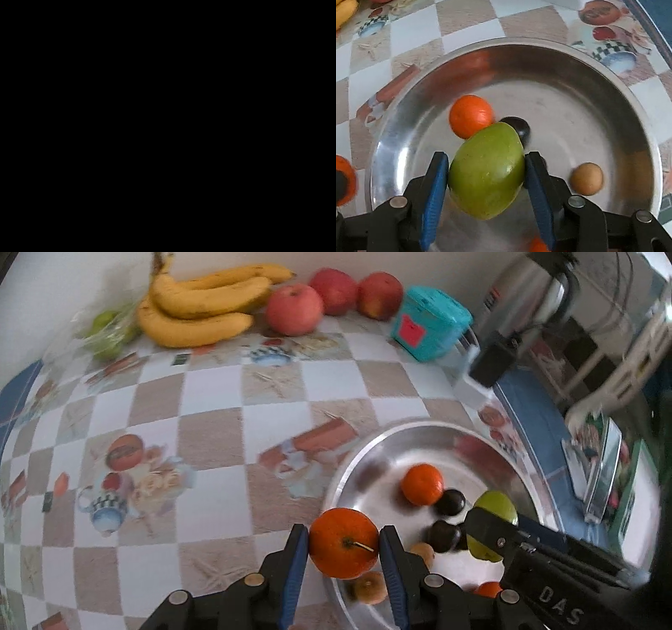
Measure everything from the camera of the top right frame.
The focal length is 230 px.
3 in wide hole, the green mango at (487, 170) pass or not yes
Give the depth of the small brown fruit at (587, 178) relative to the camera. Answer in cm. 15 cm
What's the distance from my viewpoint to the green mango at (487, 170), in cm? 11 cm
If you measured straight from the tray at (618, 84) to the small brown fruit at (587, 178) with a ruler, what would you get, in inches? 3 in
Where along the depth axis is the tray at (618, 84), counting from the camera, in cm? 16 cm
